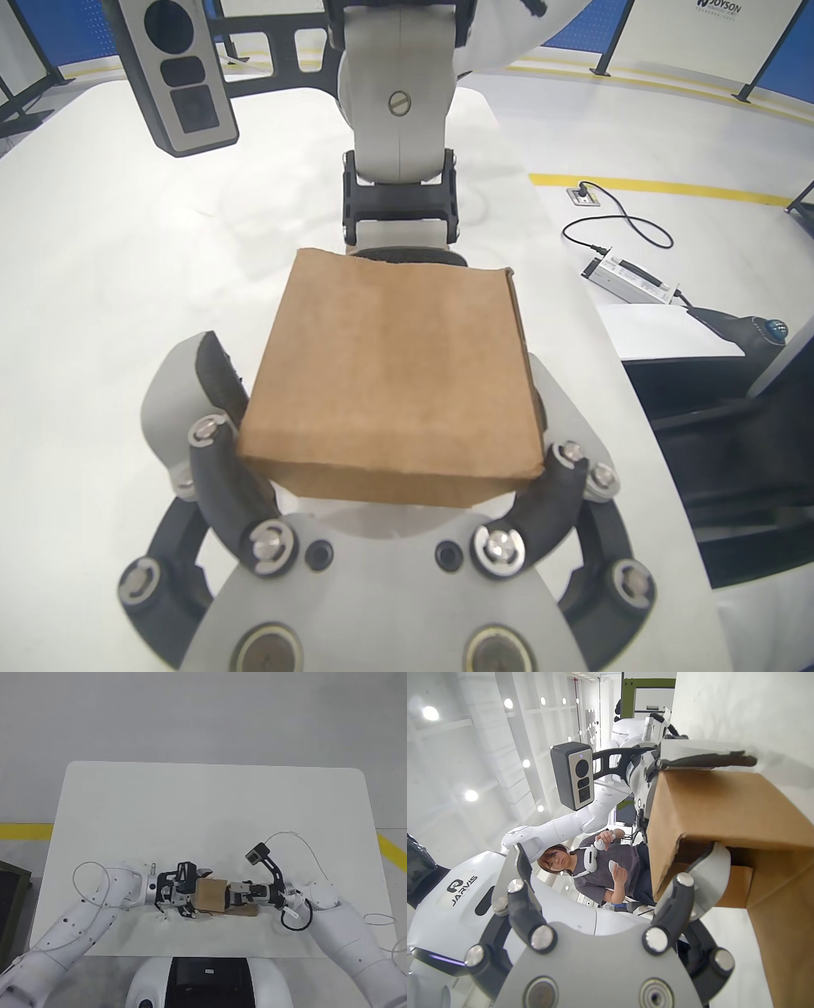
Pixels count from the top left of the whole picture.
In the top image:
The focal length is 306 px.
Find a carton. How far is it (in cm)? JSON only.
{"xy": [394, 369], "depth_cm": 9.3}
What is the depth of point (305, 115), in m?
0.358
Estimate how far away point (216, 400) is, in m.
0.090
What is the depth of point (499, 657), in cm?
4.5
